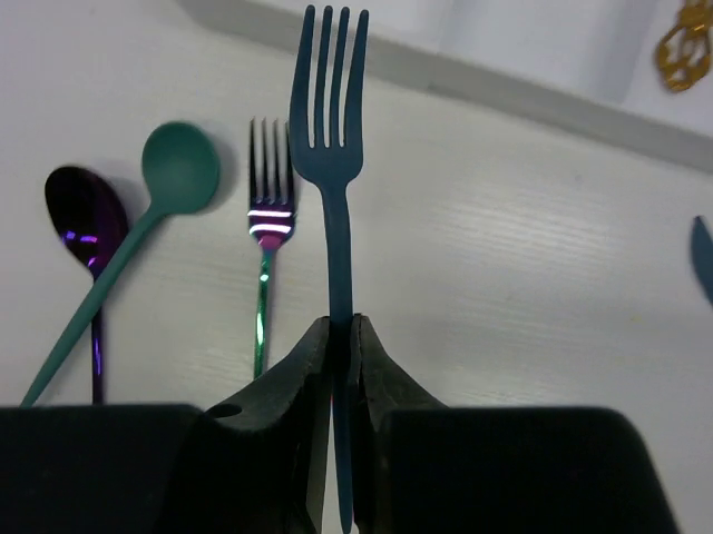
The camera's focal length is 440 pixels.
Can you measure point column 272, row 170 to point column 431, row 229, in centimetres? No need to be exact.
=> I'd say 9 cm.
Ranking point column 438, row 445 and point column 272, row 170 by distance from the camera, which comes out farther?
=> Probably point column 272, row 170.
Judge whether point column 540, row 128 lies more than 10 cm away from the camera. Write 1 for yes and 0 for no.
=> 1
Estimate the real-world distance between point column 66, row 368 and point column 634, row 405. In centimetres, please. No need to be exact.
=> It comes to 30 cm.
